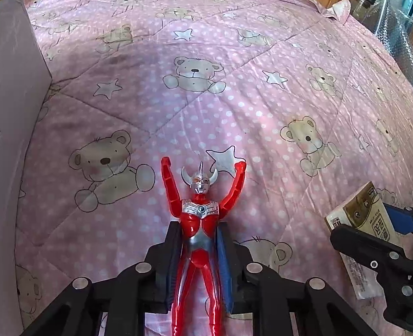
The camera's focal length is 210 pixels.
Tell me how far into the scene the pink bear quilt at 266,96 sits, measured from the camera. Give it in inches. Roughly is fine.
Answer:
8 inches
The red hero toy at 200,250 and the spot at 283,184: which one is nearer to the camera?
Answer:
The red hero toy at 200,250
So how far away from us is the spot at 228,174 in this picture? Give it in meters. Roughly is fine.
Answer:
0.15 meters
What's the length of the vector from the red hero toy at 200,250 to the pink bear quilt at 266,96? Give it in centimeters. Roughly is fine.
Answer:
16 centimeters
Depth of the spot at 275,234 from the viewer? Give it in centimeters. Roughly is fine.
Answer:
14 centimeters
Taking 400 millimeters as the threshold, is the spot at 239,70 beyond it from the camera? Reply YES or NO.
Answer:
NO
